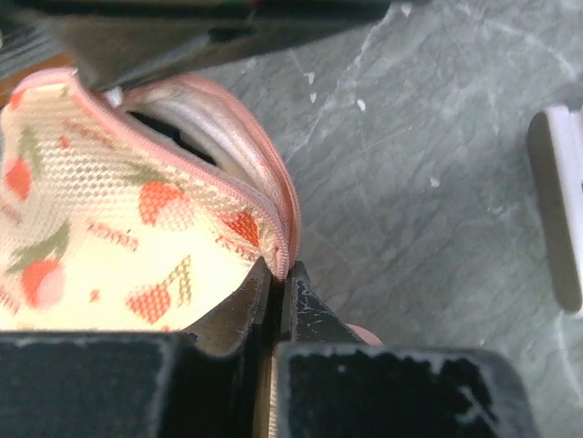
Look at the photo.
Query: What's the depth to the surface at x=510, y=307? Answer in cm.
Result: 19.8cm
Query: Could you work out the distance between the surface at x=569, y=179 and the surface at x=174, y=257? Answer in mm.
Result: 185mm
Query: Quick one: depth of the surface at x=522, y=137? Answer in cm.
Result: 21.9cm
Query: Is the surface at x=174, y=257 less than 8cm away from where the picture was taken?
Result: No
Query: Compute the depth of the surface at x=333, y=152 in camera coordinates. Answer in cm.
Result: 24.2cm
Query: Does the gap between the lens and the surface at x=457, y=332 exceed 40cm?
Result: No
